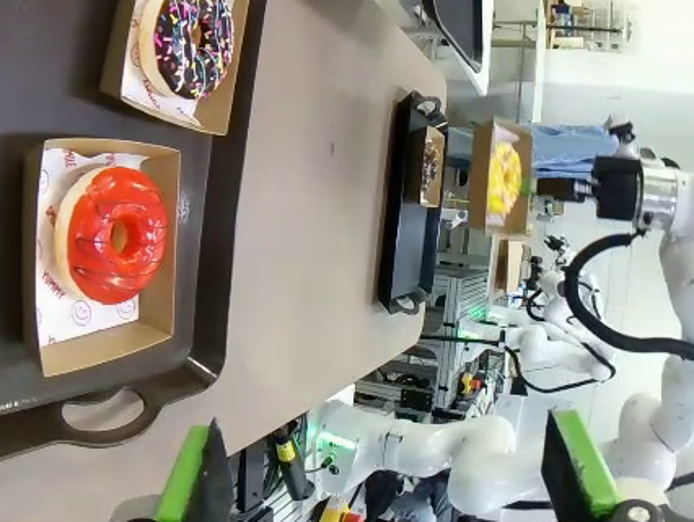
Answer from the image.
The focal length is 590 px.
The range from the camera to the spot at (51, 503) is 37.9 cm.
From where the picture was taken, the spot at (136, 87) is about 40.7 cm away.
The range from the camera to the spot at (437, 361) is 268.6 cm.
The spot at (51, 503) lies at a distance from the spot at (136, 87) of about 31.5 cm.
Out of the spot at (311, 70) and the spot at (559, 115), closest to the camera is the spot at (311, 70).
